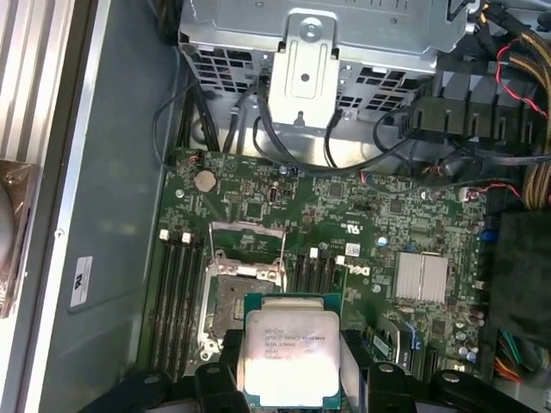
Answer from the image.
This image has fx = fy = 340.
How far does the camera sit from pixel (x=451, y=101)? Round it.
10 in
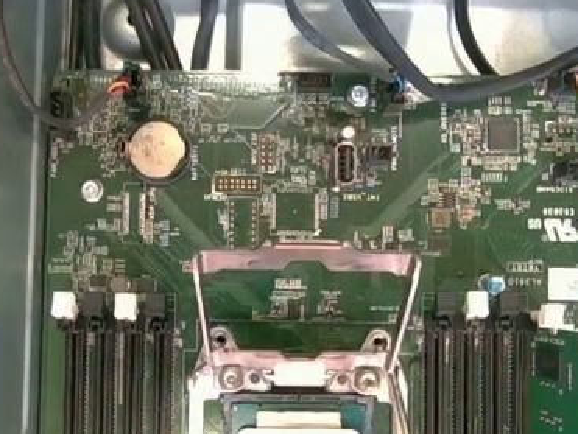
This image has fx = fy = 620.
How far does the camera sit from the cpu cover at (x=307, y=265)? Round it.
8 in
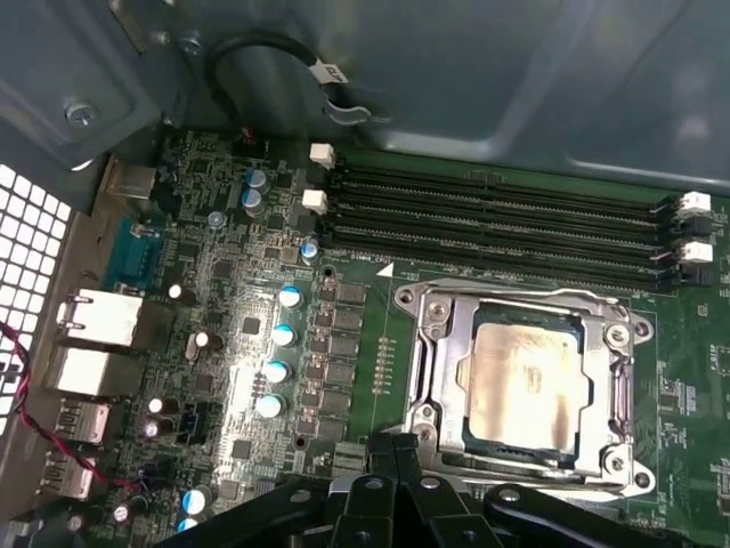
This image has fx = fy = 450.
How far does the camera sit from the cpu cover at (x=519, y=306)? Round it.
7 in
